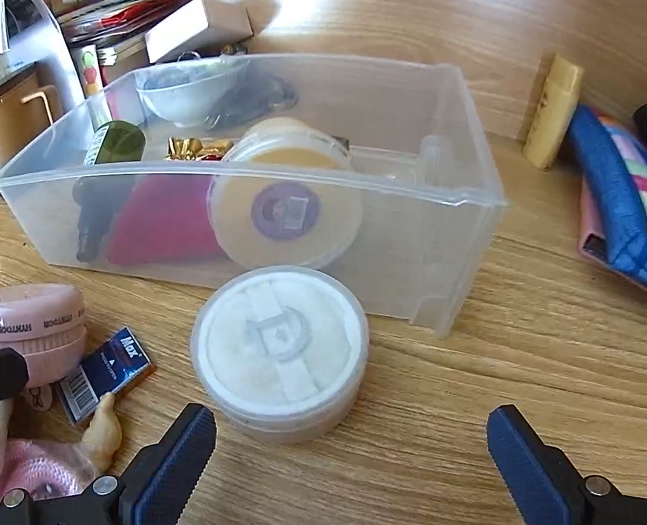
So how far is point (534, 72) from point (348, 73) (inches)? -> approx. 6.9 in
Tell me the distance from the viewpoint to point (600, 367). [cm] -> approx. 14.2 cm
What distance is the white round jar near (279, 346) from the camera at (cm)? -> approx. 12.3 cm
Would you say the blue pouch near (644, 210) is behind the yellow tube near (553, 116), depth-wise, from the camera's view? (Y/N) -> N
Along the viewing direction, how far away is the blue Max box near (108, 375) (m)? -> approx. 0.136 m
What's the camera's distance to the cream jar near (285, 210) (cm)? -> approx. 12.6 cm
